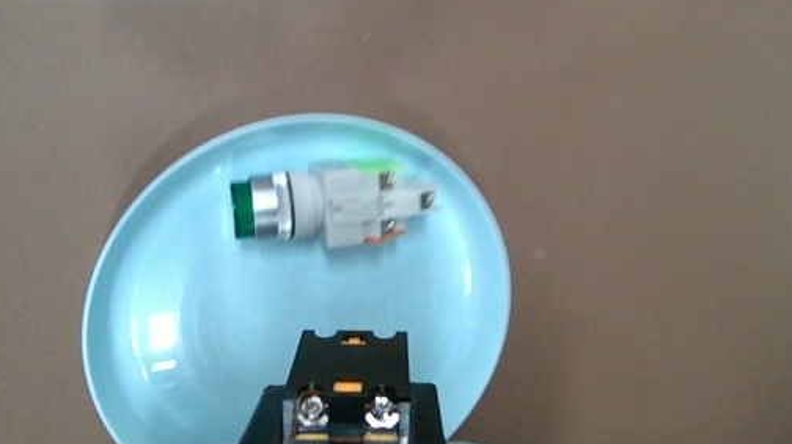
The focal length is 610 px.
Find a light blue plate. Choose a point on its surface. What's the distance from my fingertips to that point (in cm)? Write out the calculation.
Where the fingertips would meet: pixel (350, 420), depth ≈ 16.4 cm
Light blue plate: pixel (197, 316), depth ≈ 25.8 cm
Forward = object depth − fingertip depth = 25.8 − 16.4 = 9.4 cm
Right of the fingertips ≈ -7.1 cm
Down from the fingertips ≈ -0.9 cm
Distance = √(forward² + right² + down²) = √(9.4² + (-7.1)² + (-0.9)²) = 11.8 cm
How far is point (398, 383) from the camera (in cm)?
14.8
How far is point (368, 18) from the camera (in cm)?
25.9
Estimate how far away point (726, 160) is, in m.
0.335
